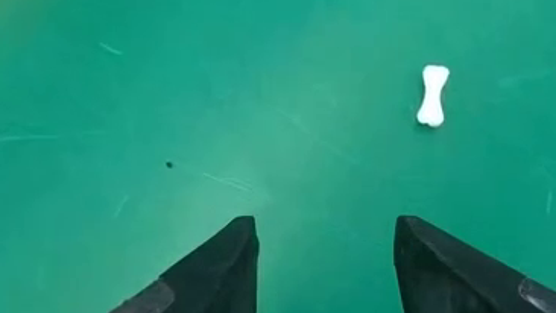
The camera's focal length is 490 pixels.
Length of the straight line joining the spot at pixel 442,196 and the spot at pixel 101,123? Report lengths in cm. Just the number. 13.1
What's the camera's distance to the spot at pixel 2,186? Report lengths in cm. Just the number. 18.0
I'm trying to figure out if the spot at pixel 489,99 or the spot at pixel 46,281 is closer to the camera. Which? spot at pixel 46,281
the camera and the spot at pixel 277,101 less than 15 cm apart? no
Camera distance of the spot at pixel 101,123? Report lengths in cm. Just the number. 18.9
